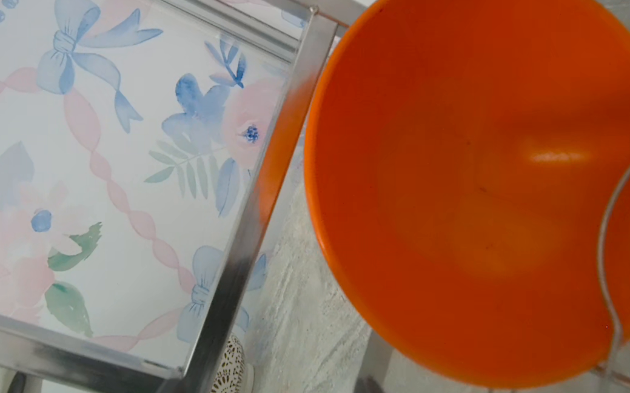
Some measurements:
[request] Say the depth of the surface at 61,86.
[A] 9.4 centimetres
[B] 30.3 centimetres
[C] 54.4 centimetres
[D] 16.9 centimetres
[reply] C
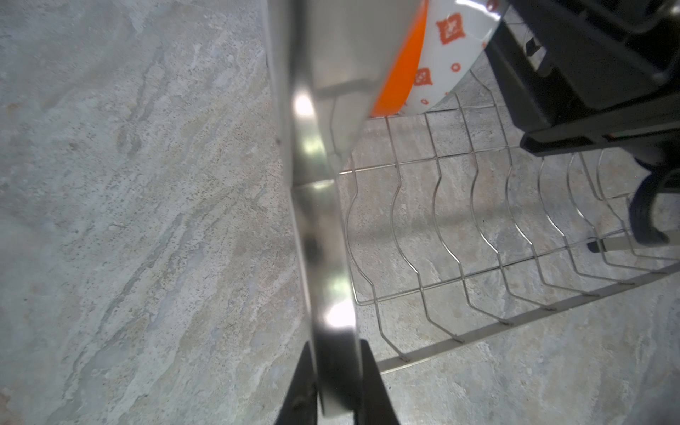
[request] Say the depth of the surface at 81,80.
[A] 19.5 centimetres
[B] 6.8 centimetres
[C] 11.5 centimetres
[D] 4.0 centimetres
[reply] A
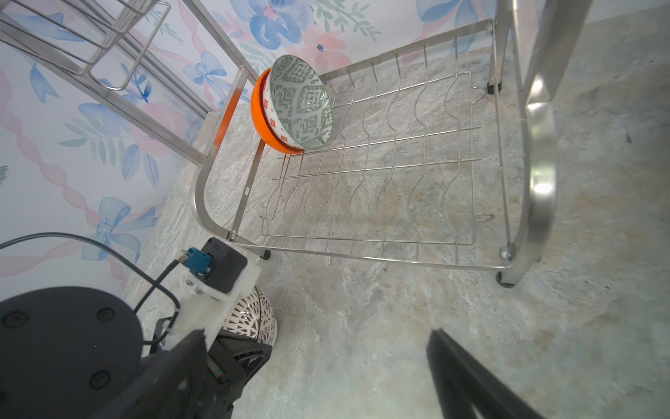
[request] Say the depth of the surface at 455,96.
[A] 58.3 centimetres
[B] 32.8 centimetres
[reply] B
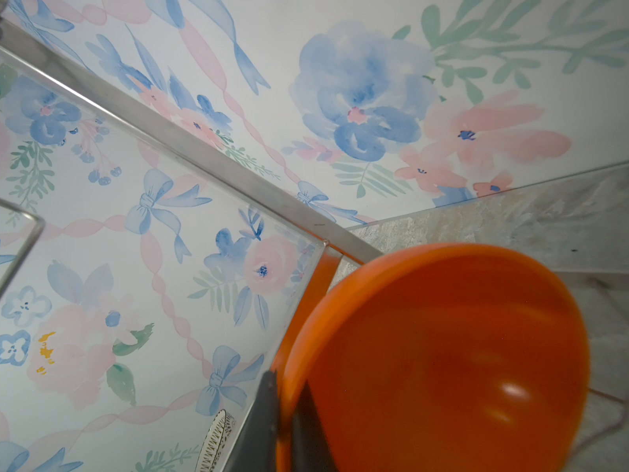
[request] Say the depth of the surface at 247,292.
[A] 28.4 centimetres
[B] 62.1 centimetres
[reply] B
